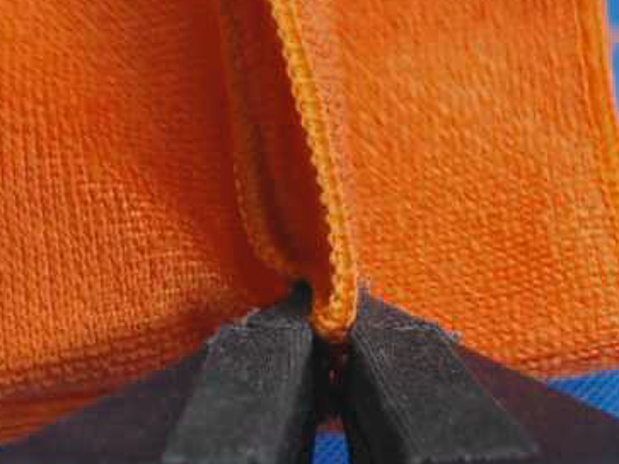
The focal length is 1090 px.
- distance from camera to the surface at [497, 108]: 0.181 metres.
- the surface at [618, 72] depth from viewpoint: 0.207 metres.
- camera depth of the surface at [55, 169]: 0.174 metres.
